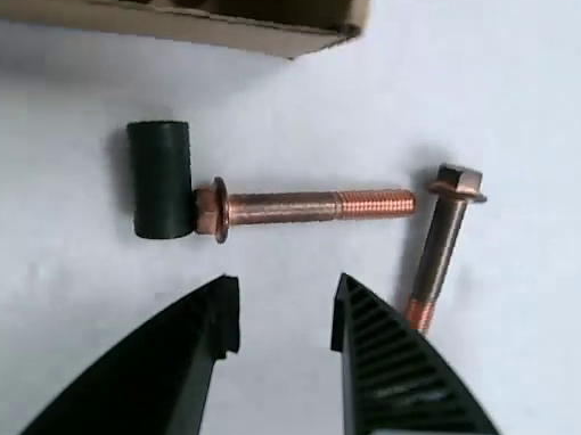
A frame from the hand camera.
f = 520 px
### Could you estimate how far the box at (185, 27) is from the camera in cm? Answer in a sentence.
The box at (185, 27) lies at roughly 12.9 cm from the camera.

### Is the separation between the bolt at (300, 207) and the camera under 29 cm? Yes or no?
yes

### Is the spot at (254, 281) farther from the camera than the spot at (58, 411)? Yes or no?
yes

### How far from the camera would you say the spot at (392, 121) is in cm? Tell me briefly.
The camera depth at the spot at (392, 121) is 17.5 cm.

